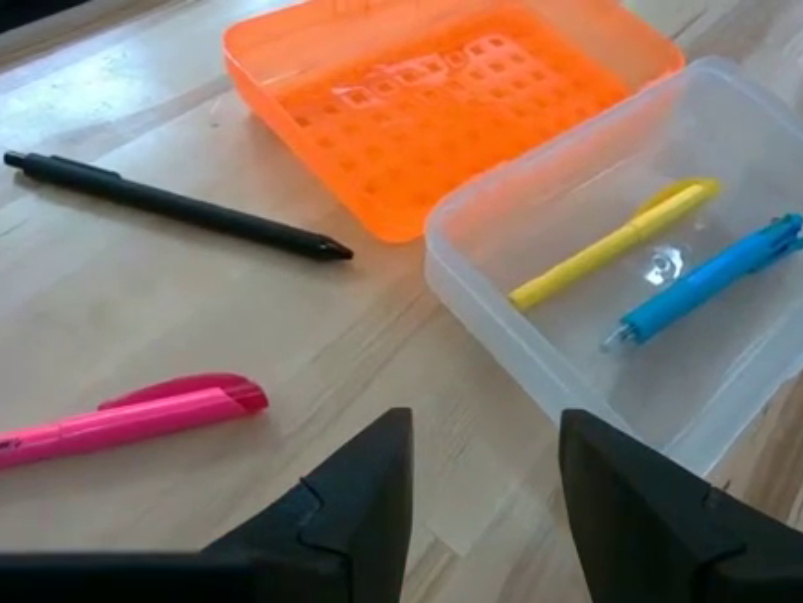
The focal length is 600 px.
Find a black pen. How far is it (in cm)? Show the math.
Location: (179, 205)
Opposite edges: (4, 155), (353, 255)
Size in the image = √((353 − 4)² + (255 − 155)²) = 363 px
Physical size ≈ 14.7 cm
Depth = focal length × physical size / size in the image = 600 × 14.7 / 363 = 24.3 cm
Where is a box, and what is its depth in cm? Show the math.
Location: (787, 316)
Opposite edges: (551, 142), (795, 372)
Size in the image = √((795 − 551)² + (372 − 142)²) = 335 px
Physical size ≈ 14.7 cm
Depth = focal length × physical size / size in the image = 600 × 14.7 / 335 = 26.3 cm
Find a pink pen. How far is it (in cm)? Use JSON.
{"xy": [50, 430], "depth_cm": 18.4}
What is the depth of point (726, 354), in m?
0.260
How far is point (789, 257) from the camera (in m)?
0.301
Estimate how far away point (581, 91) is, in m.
0.339
